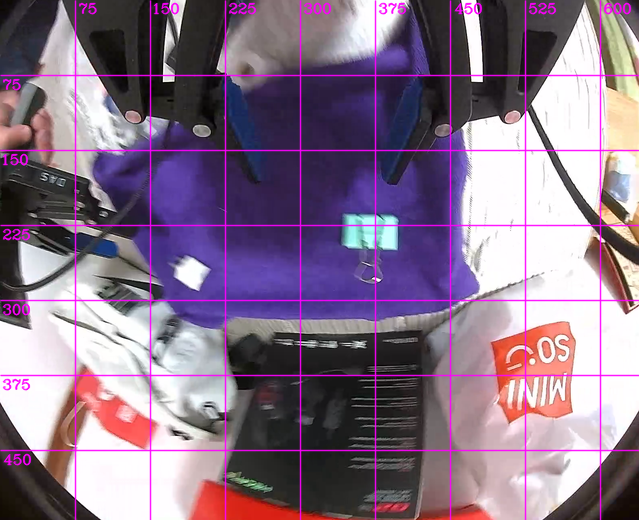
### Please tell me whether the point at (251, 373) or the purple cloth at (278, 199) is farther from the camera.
The point at (251, 373)

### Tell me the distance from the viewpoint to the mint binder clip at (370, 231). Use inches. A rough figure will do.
8 inches

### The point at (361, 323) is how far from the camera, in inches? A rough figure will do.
12 inches

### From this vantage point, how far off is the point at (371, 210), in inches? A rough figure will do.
8 inches

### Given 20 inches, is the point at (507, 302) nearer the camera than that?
Yes

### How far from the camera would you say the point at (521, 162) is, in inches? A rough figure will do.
6 inches

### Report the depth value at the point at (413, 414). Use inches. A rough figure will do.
8 inches

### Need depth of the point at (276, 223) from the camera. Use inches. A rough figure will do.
9 inches

